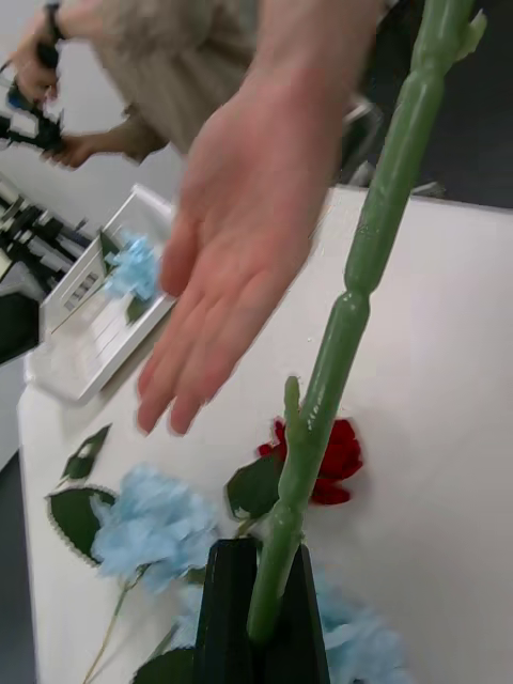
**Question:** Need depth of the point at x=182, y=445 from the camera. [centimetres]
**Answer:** I'd say 53.9 centimetres.

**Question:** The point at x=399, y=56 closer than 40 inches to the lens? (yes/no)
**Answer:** No.

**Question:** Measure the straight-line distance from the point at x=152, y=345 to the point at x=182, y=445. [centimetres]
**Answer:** Estimated: 23.5 centimetres.

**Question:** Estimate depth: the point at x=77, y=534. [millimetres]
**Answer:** The depth is 386 millimetres.

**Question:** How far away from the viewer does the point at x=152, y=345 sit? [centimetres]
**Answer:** Close to 72.0 centimetres.

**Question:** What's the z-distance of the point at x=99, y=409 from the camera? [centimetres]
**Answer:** Looks like 72.9 centimetres.

